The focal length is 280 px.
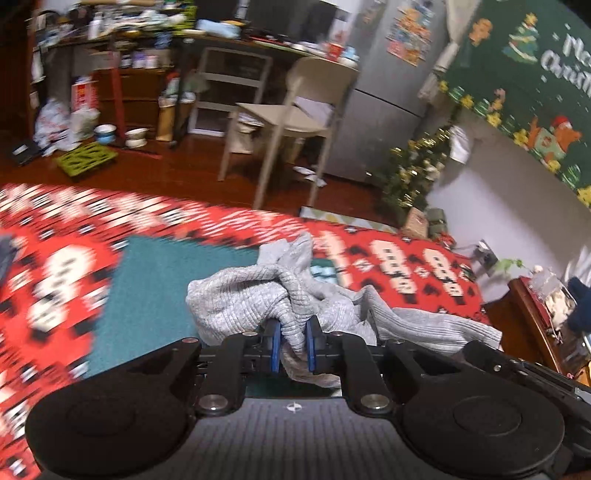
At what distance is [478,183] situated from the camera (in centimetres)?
113.6

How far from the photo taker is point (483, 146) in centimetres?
107.4

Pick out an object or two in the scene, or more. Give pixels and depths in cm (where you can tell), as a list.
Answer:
- red patterned blanket (407,265): 46.0 cm
- grey ribbed garment (259,296): 15.4 cm
- beige chair (291,110)

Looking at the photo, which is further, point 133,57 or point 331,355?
point 133,57

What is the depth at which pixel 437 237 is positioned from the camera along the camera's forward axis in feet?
4.101

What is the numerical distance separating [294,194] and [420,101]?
3.265ft

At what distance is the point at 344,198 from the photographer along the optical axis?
1612 millimetres

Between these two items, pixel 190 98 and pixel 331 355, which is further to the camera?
pixel 190 98

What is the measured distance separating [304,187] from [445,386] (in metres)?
1.557

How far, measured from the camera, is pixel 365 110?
1412 mm

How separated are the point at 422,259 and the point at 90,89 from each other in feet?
6.769

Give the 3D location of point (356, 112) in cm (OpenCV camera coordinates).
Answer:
(35.9, -84.6, 141.9)

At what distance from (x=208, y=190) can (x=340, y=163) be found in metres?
0.848

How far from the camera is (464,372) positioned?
66 mm

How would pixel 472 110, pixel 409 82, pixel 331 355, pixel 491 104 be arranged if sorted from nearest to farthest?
1. pixel 331 355
2. pixel 491 104
3. pixel 472 110
4. pixel 409 82

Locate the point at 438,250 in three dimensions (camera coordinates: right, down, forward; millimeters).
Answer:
(306, -15, 530)

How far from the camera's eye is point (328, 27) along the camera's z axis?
4.581 ft

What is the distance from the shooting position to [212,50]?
133.1 cm
